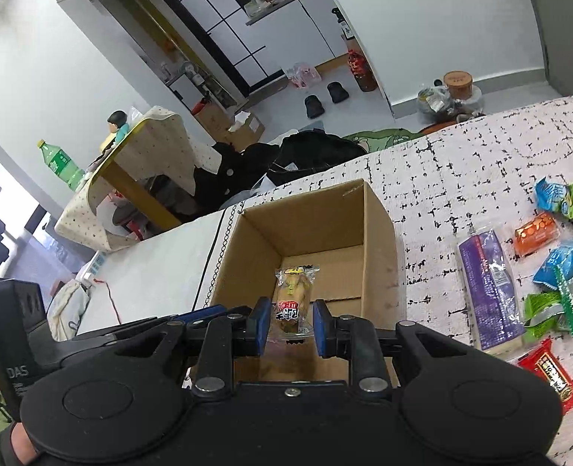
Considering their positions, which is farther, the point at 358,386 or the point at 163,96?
the point at 163,96

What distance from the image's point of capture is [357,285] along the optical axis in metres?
0.293

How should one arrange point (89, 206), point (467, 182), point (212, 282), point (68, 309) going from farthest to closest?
point (68, 309), point (89, 206), point (212, 282), point (467, 182)

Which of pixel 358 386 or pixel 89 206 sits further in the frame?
pixel 89 206

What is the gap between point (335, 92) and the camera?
5.236 ft

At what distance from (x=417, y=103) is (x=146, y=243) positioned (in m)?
1.259

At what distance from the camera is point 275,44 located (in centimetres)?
202.8

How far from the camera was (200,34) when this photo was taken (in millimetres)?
2362

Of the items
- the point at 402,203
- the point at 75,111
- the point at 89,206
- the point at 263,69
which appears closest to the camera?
the point at 402,203

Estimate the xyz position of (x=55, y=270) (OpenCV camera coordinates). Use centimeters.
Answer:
(-207.5, 32.2, 184.2)

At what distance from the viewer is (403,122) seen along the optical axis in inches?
45.92

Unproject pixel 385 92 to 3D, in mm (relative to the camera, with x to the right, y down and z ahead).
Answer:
(470, -673, 1153)

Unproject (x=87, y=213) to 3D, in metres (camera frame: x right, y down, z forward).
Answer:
(-0.541, -0.056, 0.618)

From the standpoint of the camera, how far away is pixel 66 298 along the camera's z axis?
0.756 m

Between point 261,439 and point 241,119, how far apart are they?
2.009 m

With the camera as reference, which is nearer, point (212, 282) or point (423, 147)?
point (423, 147)

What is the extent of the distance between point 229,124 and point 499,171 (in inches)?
76.37

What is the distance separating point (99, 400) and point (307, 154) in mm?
1073

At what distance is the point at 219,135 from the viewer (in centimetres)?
183.9

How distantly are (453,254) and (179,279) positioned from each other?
0.474m

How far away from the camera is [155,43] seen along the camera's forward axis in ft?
7.617

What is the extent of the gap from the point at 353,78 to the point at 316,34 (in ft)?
2.042

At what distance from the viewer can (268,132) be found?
6.339ft
